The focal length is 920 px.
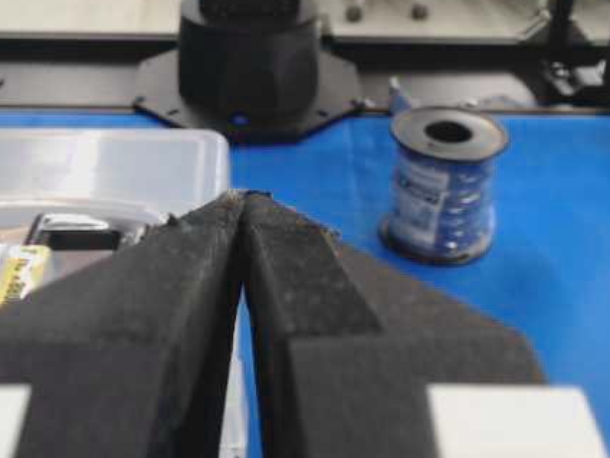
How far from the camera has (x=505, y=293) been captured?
5.01 inches

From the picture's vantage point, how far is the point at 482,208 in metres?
0.576

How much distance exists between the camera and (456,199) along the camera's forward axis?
22.22 inches

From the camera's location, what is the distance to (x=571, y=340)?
10.7 centimetres

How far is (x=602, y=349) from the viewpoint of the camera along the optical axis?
100 millimetres

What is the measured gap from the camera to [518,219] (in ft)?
2.119

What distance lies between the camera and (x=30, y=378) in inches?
2.41
